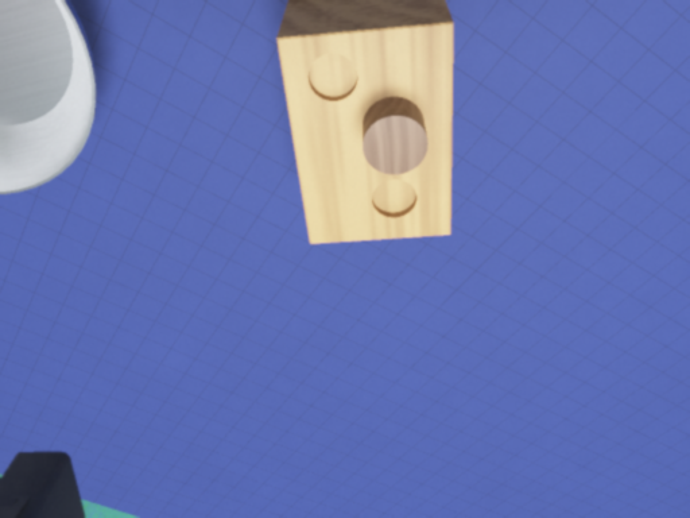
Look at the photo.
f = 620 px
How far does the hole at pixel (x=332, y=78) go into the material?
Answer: approximately 0.4 centimetres
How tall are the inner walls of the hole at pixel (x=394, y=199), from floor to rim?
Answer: approximately 0.4 centimetres
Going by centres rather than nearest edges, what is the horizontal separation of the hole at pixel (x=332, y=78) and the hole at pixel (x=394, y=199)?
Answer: approximately 5.3 centimetres
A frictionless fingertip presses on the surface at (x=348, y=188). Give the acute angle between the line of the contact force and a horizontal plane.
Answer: approximately 90°
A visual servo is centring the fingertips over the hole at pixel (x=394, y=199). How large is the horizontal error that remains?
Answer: approximately 5.4 centimetres
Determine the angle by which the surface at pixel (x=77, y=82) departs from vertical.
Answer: approximately 41°
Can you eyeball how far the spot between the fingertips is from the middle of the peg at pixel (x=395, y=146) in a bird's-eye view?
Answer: approximately 2.3 centimetres
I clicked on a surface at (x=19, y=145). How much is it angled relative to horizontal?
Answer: approximately 52°
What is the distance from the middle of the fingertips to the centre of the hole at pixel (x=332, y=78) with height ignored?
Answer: approximately 1.8 centimetres
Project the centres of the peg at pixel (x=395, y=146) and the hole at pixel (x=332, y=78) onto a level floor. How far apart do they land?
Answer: approximately 2.7 centimetres
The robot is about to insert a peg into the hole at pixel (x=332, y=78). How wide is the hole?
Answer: approximately 1.7 centimetres
